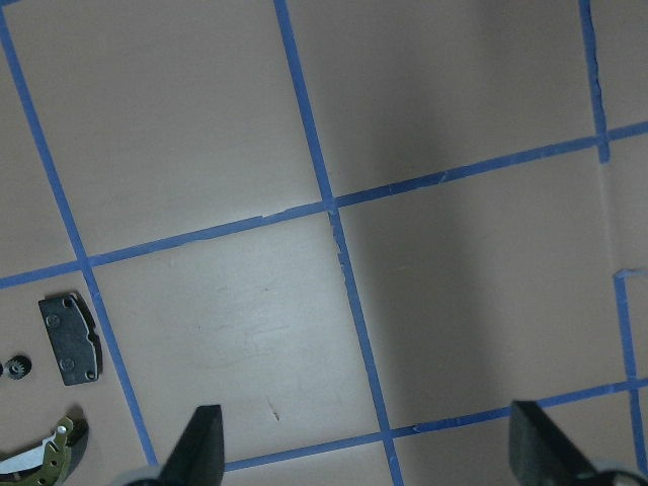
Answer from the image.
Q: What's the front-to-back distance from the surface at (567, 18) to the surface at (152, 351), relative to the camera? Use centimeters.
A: approximately 7.3 cm
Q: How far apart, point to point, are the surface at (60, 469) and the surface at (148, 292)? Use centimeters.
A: approximately 20.5 cm
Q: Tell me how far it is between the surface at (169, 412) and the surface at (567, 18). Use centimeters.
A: approximately 51.3 cm
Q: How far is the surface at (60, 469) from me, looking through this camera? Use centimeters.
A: approximately 46.8 cm
